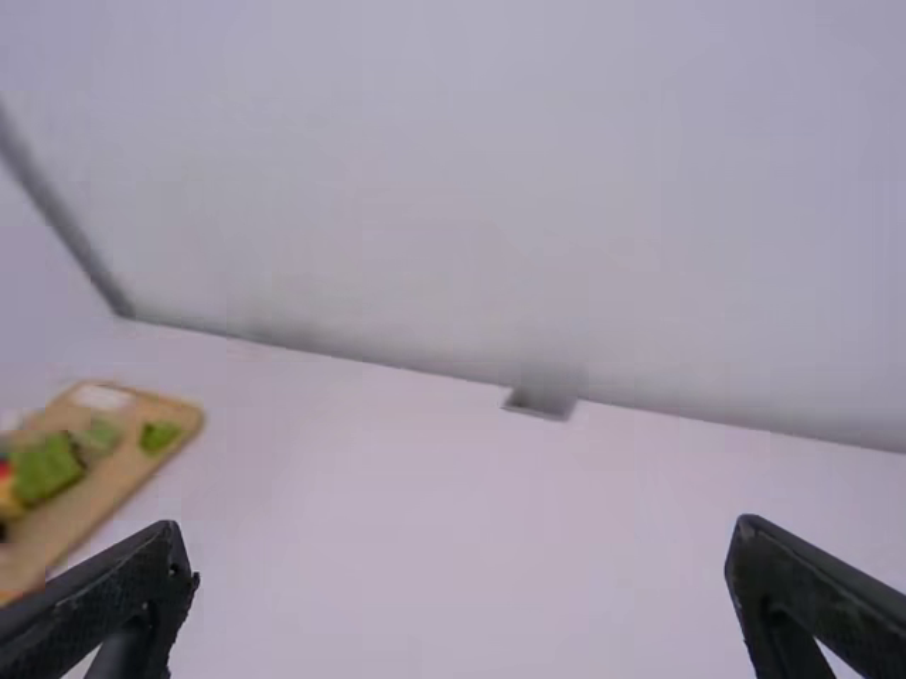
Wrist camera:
what's the forward distance to the dark notch near <542, 402> from the fingertips along the gripper's pointing direction
385 millimeters
what sideways move puts the gripper in line with the dark notch near <542, 402>?
right 81 millimeters
